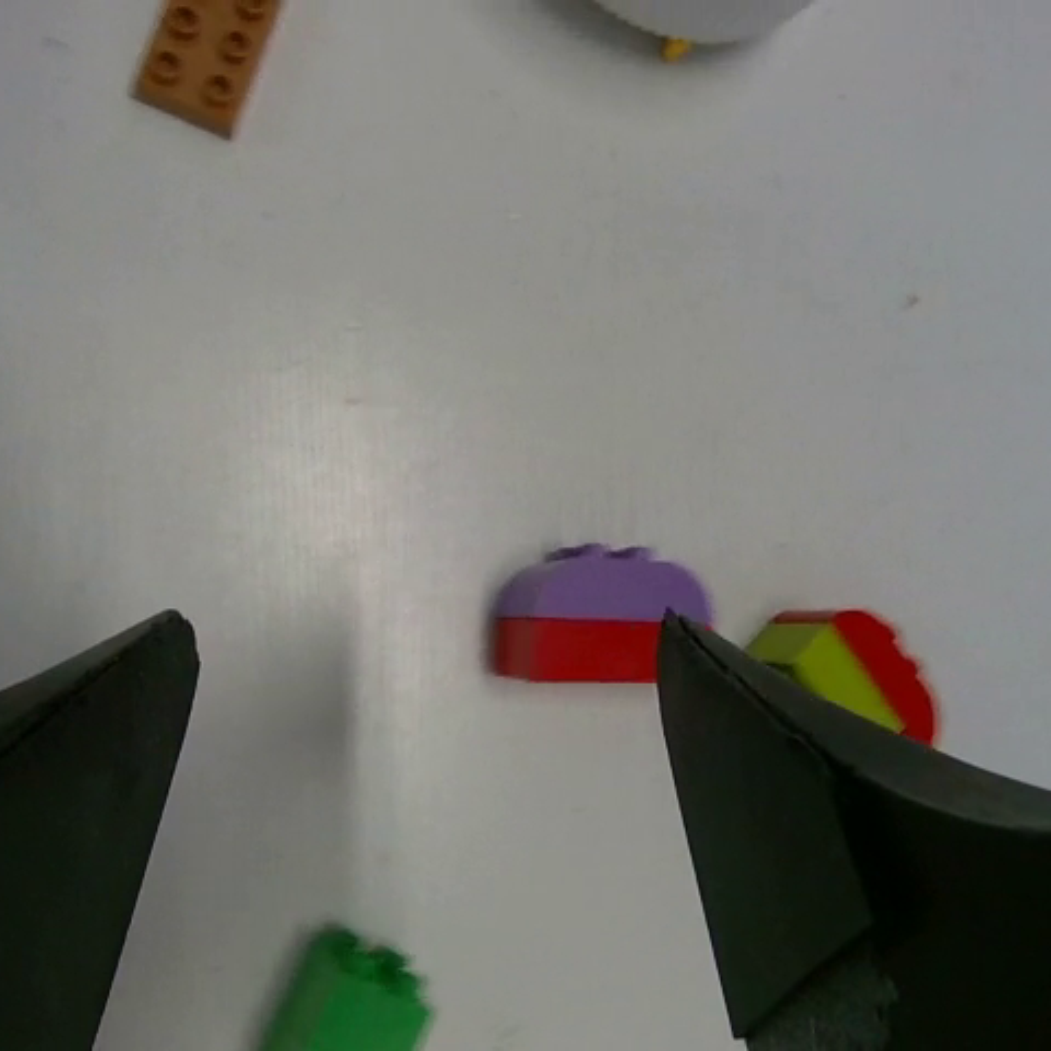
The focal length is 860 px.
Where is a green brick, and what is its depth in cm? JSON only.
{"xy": [355, 997], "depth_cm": 23.2}
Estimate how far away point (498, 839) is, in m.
0.280
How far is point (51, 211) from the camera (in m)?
0.252
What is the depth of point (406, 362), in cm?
28.3
